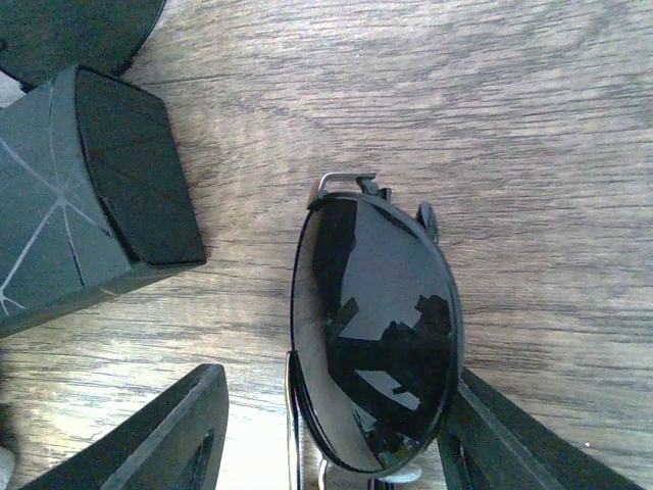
The direct distance between the surface at (x=292, y=145) and the surface at (x=402, y=402) works out to 7.1 cm.
The depth of the surface at (x=418, y=154) is 9.9 cm.
In the depth comparison of the surface at (x=51, y=350) and the surface at (x=402, y=402), the closer one is the surface at (x=402, y=402).
A straight line from the surface at (x=109, y=26) to the surface at (x=51, y=350) would be 11.2 cm long.
Measured from the camera, the surface at (x=109, y=26) is 11.3 cm away.
